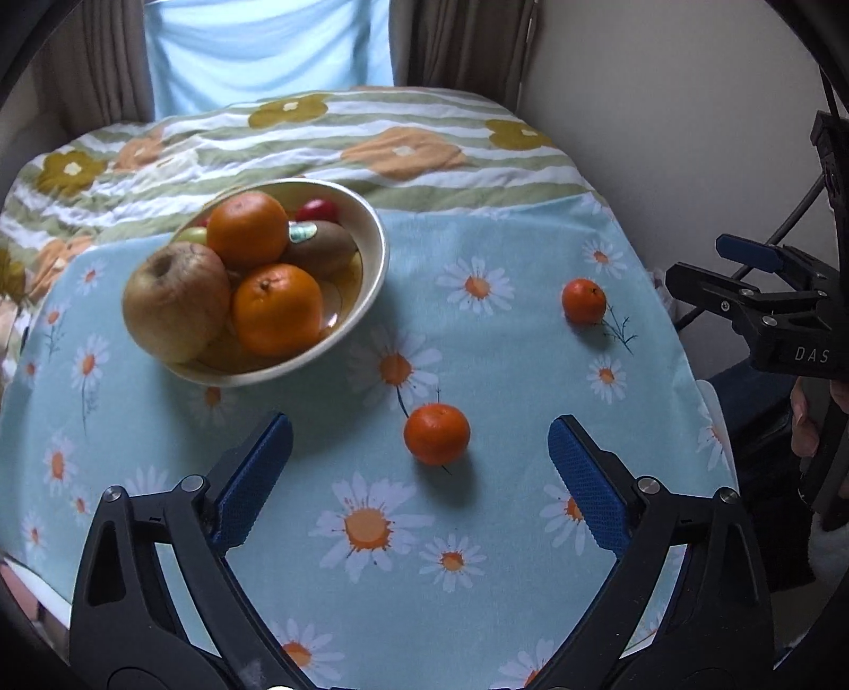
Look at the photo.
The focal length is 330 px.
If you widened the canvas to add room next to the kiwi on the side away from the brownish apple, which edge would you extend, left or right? right
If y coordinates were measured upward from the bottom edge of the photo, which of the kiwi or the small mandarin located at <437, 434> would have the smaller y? the small mandarin
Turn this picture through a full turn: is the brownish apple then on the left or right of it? left
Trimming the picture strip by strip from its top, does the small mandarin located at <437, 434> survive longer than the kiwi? yes
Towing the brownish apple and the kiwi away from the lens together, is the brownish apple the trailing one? yes
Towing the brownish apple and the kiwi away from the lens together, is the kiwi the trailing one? no
